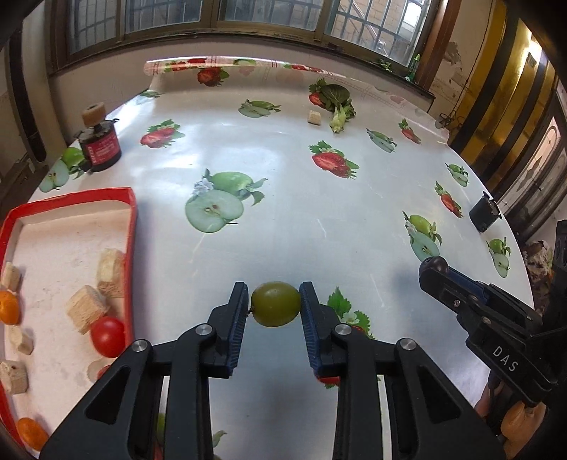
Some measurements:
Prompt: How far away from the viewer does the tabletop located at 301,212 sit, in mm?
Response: About 234 mm

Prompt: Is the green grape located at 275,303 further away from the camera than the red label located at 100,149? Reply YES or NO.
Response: NO

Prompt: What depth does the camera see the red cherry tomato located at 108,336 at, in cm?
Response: About 10.5 cm

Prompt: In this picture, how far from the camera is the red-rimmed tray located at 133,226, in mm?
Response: About 167 mm

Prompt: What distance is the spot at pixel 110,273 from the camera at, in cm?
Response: About 13.2 cm

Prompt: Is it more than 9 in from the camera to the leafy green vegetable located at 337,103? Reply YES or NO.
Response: YES

